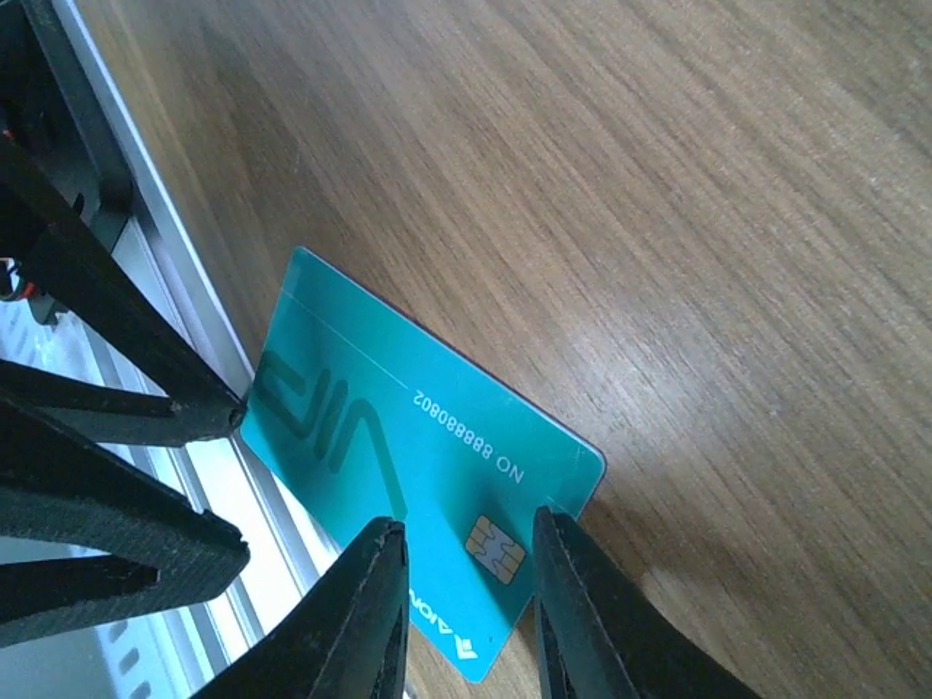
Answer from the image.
How far does the teal credit card at (370,418) sit from the gripper fingertips? (in mm) Roughly is fine. Just the number.
38

